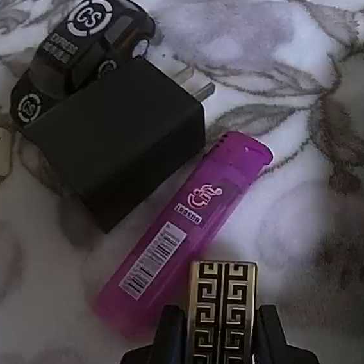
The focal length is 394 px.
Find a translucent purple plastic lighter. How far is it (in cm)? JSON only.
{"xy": [186, 223], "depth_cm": 12.8}
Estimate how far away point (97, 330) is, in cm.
12.7
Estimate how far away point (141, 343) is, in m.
0.125
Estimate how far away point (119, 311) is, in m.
0.119
